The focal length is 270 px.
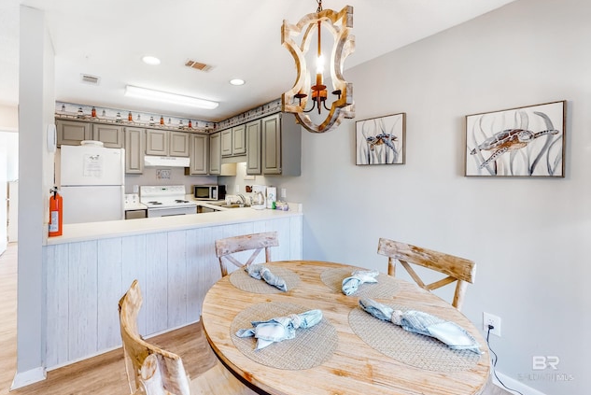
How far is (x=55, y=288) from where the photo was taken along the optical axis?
1808mm

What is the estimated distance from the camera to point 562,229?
1.49m

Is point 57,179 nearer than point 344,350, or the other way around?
point 344,350

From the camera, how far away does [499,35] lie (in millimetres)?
1693

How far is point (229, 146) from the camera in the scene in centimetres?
405

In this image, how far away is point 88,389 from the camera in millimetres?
1647

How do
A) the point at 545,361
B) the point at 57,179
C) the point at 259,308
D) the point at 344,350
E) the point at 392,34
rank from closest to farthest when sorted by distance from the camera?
the point at 344,350
the point at 259,308
the point at 545,361
the point at 392,34
the point at 57,179

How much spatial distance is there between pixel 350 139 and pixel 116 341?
8.30ft

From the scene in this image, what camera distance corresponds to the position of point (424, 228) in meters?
2.09

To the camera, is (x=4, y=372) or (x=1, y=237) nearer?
(x=4, y=372)

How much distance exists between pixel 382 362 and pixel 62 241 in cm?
203

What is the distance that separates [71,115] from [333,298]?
4280mm

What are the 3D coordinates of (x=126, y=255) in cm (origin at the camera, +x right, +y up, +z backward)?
(-126, -43, -205)

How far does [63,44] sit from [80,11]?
1.91 feet

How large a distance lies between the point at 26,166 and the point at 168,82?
66.6 inches

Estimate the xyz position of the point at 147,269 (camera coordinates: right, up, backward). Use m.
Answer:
(-1.16, -0.56, -2.15)

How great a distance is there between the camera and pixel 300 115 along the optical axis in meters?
1.26

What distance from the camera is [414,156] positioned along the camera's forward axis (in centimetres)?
213

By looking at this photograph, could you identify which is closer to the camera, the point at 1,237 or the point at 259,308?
the point at 259,308

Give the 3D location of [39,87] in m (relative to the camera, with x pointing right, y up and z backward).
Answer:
(-1.56, 0.67, -1.67)

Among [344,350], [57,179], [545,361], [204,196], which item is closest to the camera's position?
[344,350]

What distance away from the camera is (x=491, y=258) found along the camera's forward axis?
5.79 feet

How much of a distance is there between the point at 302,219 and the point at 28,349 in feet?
7.74
